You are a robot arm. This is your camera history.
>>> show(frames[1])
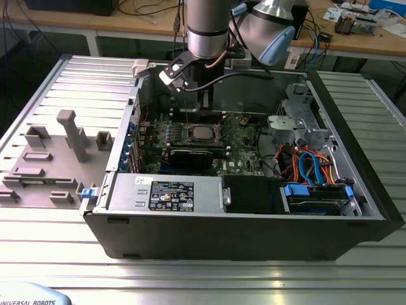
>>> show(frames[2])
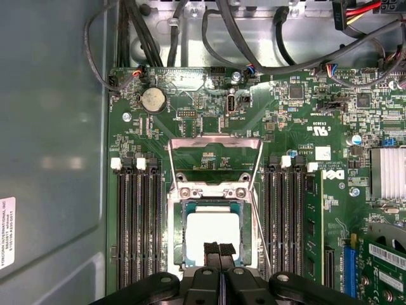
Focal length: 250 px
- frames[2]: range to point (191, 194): 20.9 cm
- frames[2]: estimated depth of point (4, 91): 10.8 cm
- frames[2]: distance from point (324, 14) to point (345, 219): 18.9 cm
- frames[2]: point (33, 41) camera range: 12.6 cm
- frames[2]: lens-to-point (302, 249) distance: 20.8 cm
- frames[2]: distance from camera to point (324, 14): 23.4 cm
